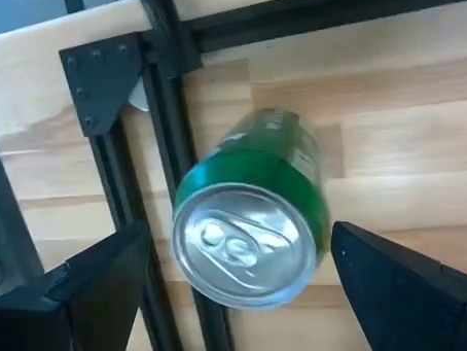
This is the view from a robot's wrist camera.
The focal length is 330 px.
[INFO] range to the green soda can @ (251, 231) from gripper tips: 7 millimeters
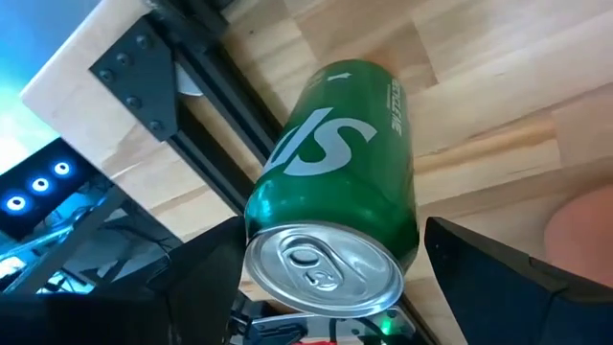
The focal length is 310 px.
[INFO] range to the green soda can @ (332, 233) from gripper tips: 21 millimeters
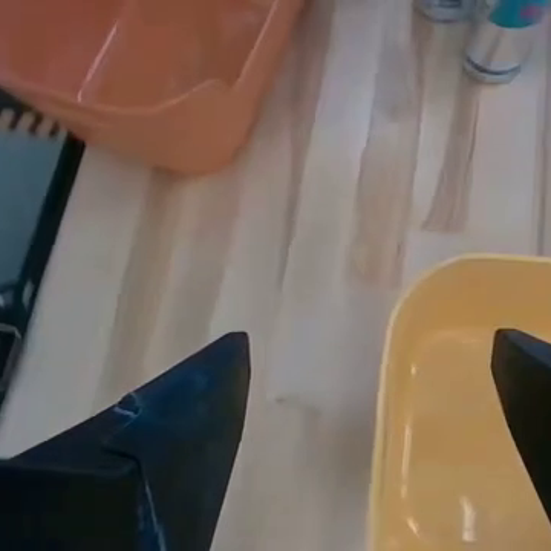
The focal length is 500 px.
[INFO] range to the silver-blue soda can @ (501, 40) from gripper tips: 336 millimeters
